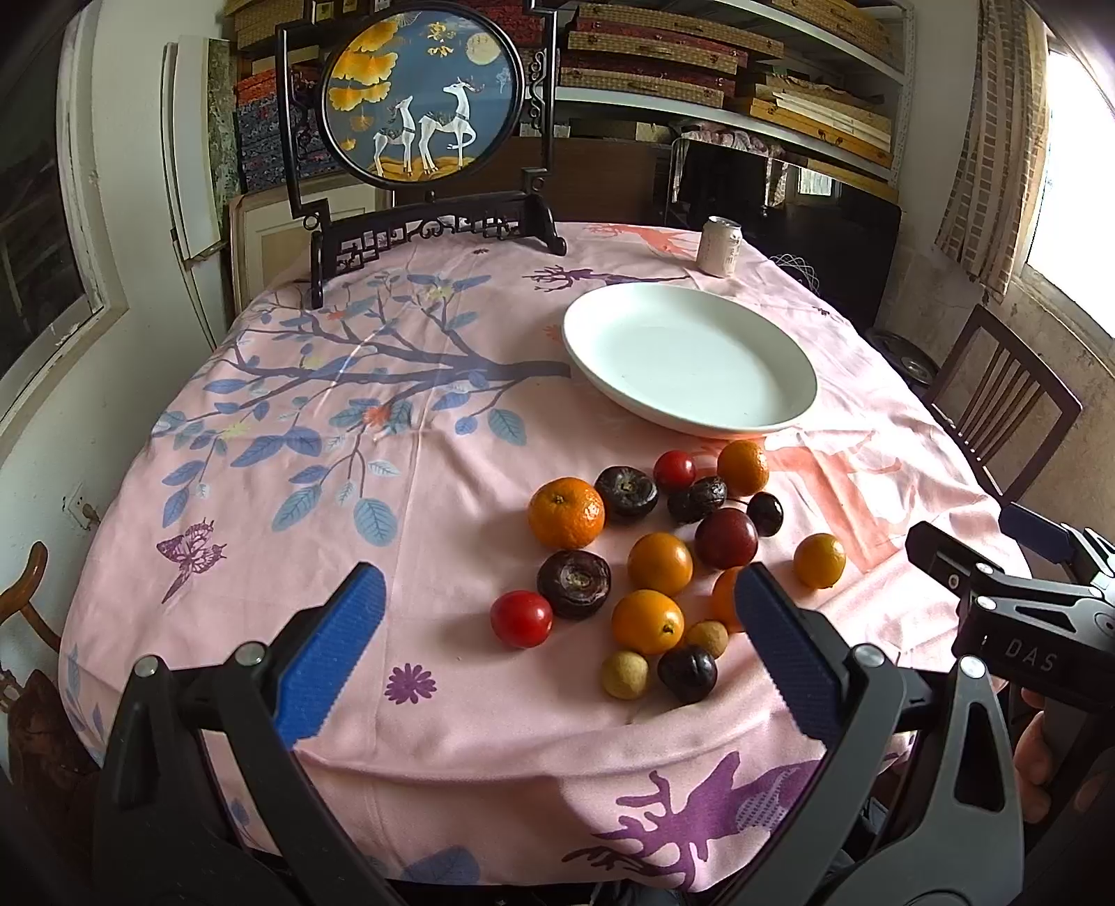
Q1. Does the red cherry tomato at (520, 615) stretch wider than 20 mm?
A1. yes

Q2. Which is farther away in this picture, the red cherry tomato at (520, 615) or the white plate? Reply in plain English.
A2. Looking at the red cherry tomato at (520, 615) and the white plate, the one further back is the white plate.

